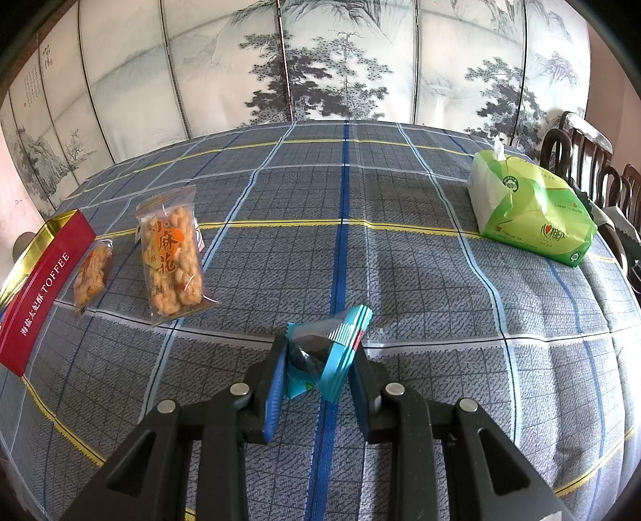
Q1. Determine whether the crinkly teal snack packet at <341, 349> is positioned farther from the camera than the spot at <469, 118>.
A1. No

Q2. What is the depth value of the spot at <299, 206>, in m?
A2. 0.218 meters

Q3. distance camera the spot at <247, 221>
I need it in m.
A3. 0.210 meters

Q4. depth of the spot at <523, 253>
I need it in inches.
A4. 6.4 inches

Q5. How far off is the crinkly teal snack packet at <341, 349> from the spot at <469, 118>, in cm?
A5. 112.8 centimeters

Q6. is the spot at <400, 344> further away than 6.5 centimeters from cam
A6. Yes

